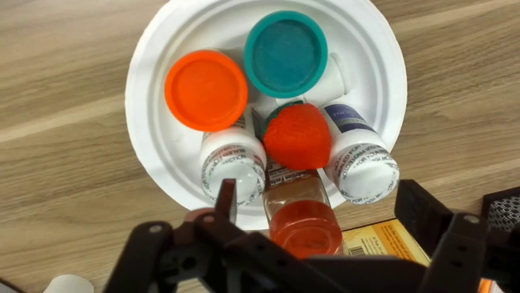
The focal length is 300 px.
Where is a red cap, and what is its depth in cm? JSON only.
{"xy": [304, 227], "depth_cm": 17.4}
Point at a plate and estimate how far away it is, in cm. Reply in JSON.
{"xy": [192, 25], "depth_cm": 20.9}
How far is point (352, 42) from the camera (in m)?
0.22
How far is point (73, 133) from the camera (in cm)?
24.6
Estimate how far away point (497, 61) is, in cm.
24.6
